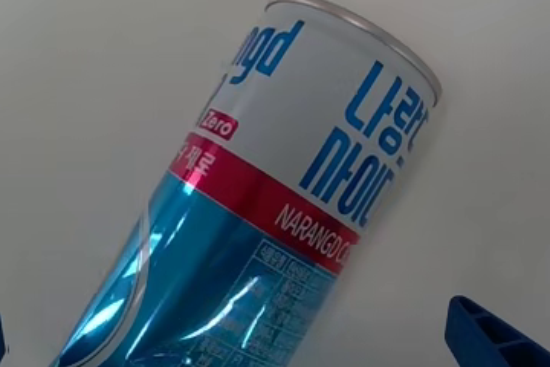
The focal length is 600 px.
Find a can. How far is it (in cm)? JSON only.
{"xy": [228, 269], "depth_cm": 13.3}
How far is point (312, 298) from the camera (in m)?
0.143
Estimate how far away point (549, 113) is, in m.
0.174
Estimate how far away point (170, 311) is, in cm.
13.3
